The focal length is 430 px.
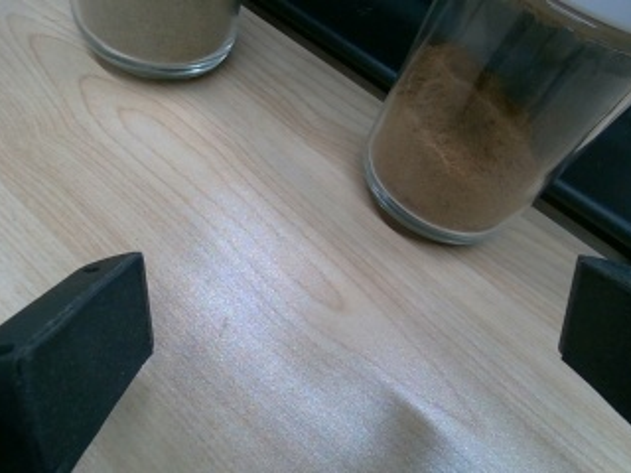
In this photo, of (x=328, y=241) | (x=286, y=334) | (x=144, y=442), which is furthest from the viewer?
(x=328, y=241)

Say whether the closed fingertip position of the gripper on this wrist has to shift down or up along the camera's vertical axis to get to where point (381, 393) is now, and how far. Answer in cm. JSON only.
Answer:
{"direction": "down", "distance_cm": 3.5}

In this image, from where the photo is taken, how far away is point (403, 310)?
0.132 m

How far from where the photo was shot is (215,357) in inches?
4.24

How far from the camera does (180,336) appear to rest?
0.109m

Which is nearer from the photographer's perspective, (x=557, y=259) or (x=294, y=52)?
(x=557, y=259)

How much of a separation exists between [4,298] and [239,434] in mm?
65

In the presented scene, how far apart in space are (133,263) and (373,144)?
0.316 feet

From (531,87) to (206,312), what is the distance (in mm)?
100

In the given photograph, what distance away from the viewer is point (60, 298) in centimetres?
6.7

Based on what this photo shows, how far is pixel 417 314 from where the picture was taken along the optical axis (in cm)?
13.2

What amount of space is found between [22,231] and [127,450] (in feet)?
0.213

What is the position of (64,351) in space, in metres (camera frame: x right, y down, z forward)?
(-0.036, 0.016, 0.061)

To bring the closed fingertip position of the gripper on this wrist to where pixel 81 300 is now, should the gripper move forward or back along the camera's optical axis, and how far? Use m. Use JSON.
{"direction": "back", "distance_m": 0.046}

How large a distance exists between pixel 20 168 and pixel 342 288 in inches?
4.01

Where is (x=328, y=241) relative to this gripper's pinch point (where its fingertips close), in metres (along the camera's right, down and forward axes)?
(-0.005, -0.005, 0.028)

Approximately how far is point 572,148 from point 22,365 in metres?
0.132

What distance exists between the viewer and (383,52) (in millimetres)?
206

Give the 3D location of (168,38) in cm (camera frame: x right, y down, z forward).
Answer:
(-5.1, -6.9, 14.8)

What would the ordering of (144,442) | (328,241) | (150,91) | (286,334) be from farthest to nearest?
1. (150,91)
2. (328,241)
3. (286,334)
4. (144,442)

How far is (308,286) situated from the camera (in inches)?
5.04

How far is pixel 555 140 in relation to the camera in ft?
0.372

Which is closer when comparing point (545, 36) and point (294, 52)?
point (545, 36)

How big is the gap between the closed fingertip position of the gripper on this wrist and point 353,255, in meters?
0.028

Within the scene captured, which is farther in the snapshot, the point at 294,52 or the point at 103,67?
the point at 294,52

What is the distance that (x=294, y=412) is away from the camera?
105mm

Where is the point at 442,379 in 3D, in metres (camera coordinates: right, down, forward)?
(0.036, 0.041, 0.122)
